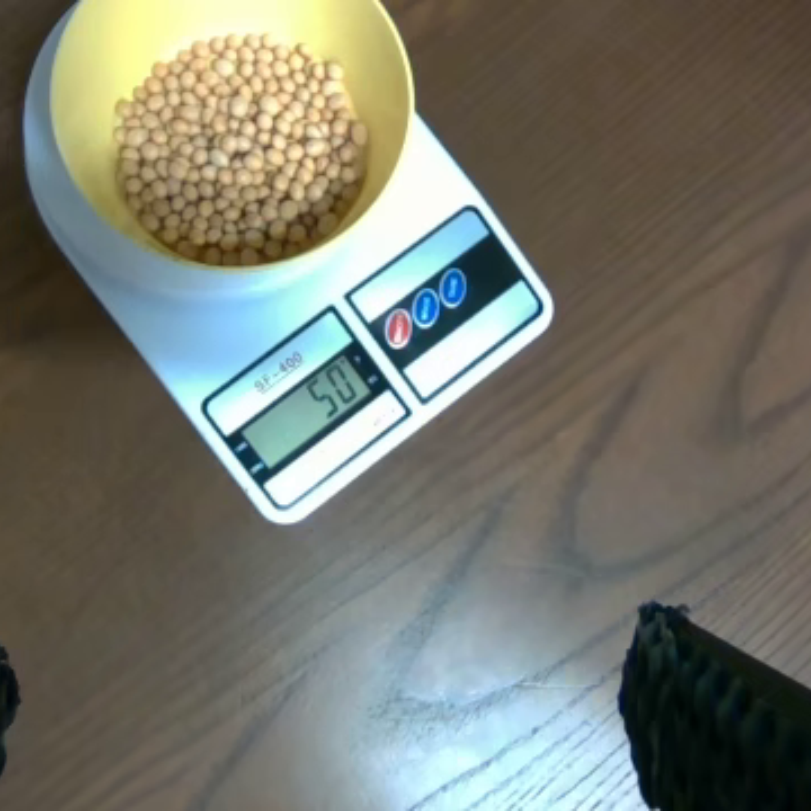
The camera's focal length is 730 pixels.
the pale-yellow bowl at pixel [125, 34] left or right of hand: left
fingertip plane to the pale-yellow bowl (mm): 220
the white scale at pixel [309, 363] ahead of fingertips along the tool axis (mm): 203
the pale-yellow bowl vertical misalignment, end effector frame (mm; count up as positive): +77
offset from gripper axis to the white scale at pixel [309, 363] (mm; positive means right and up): -4, -42
